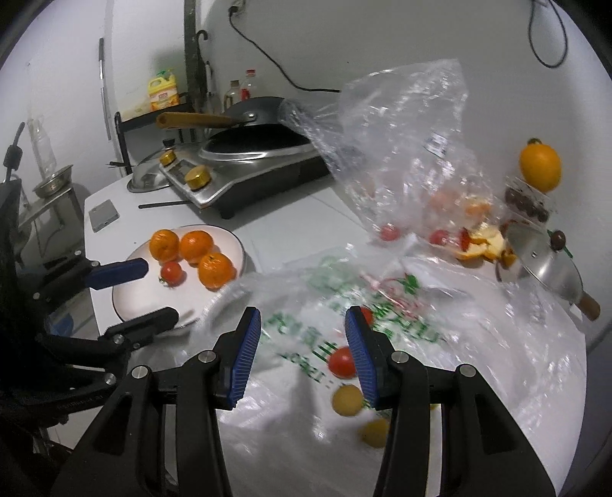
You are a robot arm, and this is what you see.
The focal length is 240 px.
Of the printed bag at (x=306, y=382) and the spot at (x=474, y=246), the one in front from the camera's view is the printed bag at (x=306, y=382).
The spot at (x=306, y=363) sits 195mm from the camera.
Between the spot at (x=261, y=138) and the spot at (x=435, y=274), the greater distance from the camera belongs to the spot at (x=261, y=138).
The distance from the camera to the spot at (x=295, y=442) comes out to 136mm.
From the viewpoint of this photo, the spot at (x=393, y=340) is 207mm away.
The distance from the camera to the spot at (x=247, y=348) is 88mm.
